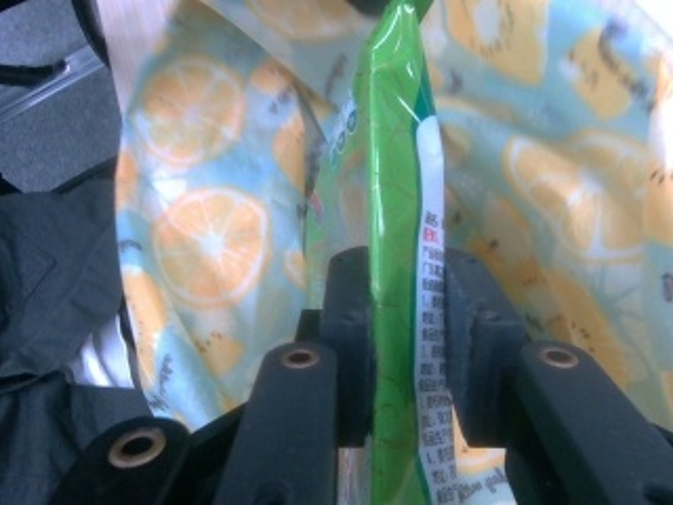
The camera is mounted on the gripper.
The spot at <43, 131> lies at roughly 123.2cm from the camera.
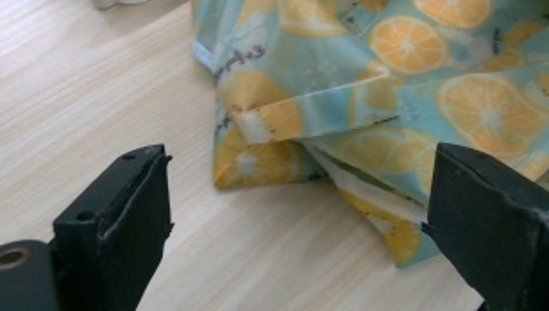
The spot at <138, 242> lies at roughly 8.2cm from the camera.
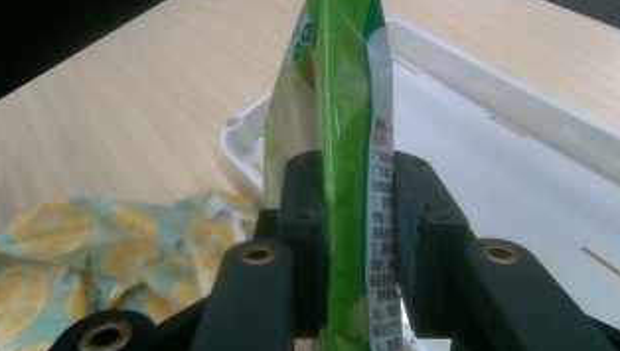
The spot at <316, 206> lies at roughly 8.0cm from the camera.
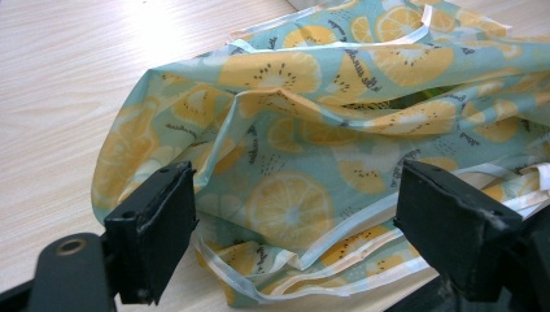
The spot at <387, 144> lies at roughly 17.7cm from the camera.
